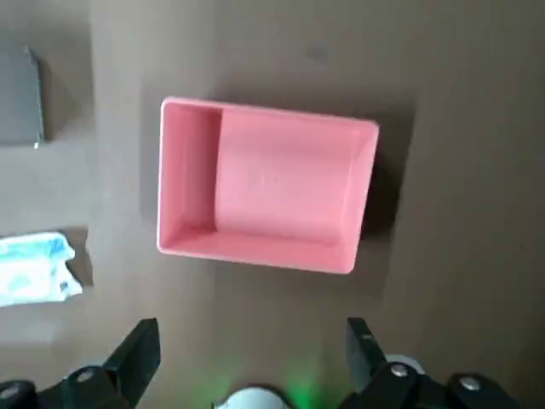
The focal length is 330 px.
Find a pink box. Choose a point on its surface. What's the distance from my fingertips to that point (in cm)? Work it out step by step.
Where the fingertips would meet: at (255, 321), depth ≈ 15.6 cm
Pink box: at (264, 187), depth ≈ 60.4 cm
Forward = object depth - fingertip depth = 60.4 - 15.6 = 44.8 cm
Right of the fingertips ≈ -0.8 cm
Down from the fingertips ≈ -8.9 cm
Distance = √(forward² + right² + down²) = √(44.8² + (-0.8)² + (-8.9)²) = 45.7 cm
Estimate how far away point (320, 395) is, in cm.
71.3
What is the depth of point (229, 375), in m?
0.709
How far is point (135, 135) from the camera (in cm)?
59.4
